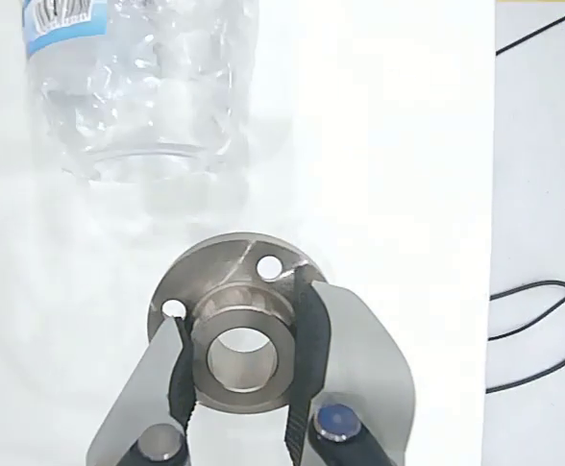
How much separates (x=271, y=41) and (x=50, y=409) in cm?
17.7

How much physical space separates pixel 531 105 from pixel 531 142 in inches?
2.34

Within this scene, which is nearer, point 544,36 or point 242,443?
point 242,443

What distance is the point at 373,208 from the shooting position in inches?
7.72

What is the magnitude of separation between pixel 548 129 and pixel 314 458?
833 mm

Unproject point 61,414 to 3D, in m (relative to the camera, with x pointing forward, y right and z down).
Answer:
(0.184, -0.094, 0.078)

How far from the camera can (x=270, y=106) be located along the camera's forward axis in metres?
0.197

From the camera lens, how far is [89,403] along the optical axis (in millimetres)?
188

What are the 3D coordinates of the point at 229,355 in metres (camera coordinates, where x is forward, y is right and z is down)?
(0.119, -0.015, 0.033)

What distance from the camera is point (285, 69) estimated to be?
19.8cm

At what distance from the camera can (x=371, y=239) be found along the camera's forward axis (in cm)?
19.5

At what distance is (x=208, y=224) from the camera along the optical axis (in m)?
0.193

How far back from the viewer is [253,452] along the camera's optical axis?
185 mm

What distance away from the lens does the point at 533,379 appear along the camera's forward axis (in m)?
0.743

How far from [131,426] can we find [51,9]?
12.5 cm
